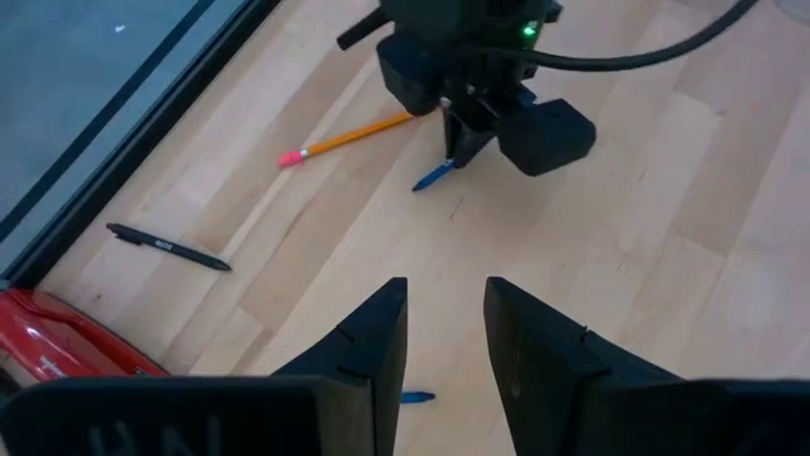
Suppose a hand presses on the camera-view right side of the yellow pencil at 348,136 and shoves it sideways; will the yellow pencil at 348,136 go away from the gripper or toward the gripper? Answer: away from the gripper
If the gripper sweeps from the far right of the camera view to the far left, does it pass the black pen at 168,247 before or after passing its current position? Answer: after
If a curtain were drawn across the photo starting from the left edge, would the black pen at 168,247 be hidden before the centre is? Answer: yes
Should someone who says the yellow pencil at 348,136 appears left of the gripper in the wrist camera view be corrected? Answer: no
